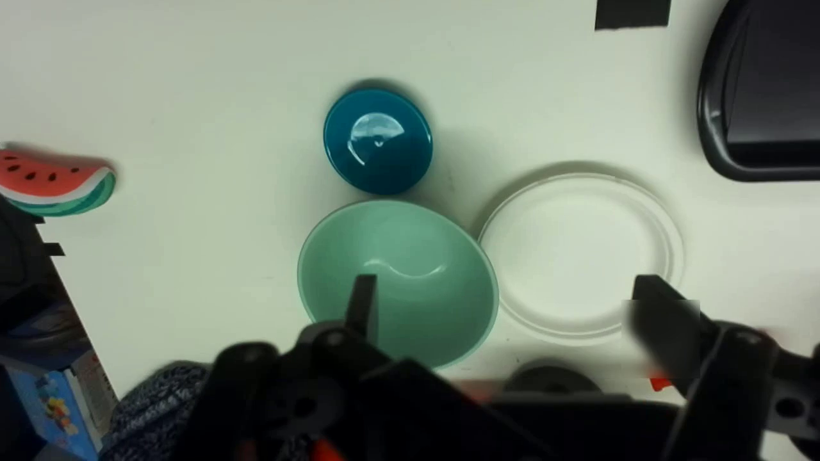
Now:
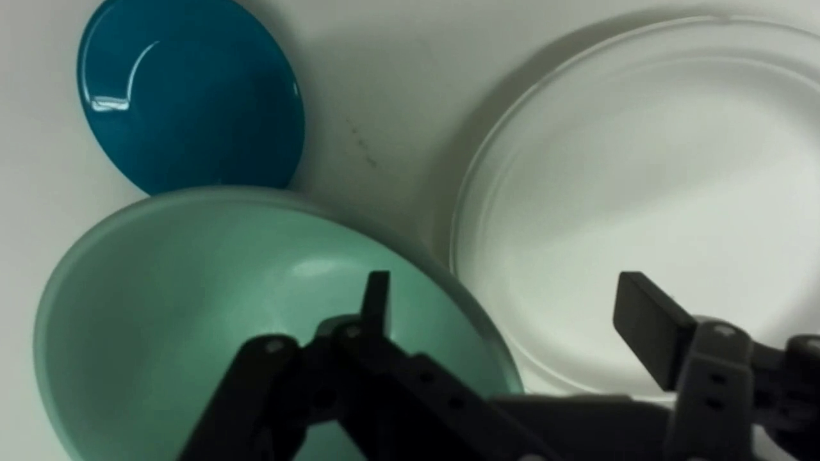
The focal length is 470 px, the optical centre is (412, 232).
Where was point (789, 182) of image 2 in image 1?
[633, 251]
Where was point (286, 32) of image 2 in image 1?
[433, 124]
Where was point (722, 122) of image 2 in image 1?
[612, 219]
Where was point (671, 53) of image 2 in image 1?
[596, 186]
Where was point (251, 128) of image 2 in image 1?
[402, 160]
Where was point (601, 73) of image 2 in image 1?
[566, 185]
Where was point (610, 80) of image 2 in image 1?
[569, 189]
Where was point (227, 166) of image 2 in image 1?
[383, 173]
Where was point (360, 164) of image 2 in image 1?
[446, 189]
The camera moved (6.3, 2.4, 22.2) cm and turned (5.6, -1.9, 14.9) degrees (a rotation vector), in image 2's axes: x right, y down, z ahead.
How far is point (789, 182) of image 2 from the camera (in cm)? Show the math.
Match in image 1: (633, 251)
Lens distortion: small
Without the rotation = (633, 251) rotated by (-5.6, 1.9, -14.9) degrees = (656, 237)
Disparity in x = 656 − 789 = -133 px
Pixels from centre = 656 − 412 = 244 px
Depth = (focal length × move right − pixels from centre × move ahead) ÷ disparity = (470 × 6.3 − 244 × 22.2) ÷ (-133) = (2961 − 5416.8) ÷ (-133) = -2455.8 ÷ (-133) = 18.5 cm
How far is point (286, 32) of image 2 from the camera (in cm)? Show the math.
Match in image 1: (433, 124)
Lens distortion: small
Without the rotation = (433, 124) rotated by (-5.6, 1.9, -14.9) degrees = (426, 167)
Disparity in x = 426 − 286 = 140 px
Pixels from centre = 426 − 412 = 14 px
Depth = (focal length × move right − pixels from centre × move ahead) ÷ disparity = (470 × 6.3 − 14 × 22.2) ÷ 140 = (2961 − 310.8) ÷ 140 = 2650.2 ÷ 140 = 18.9 cm
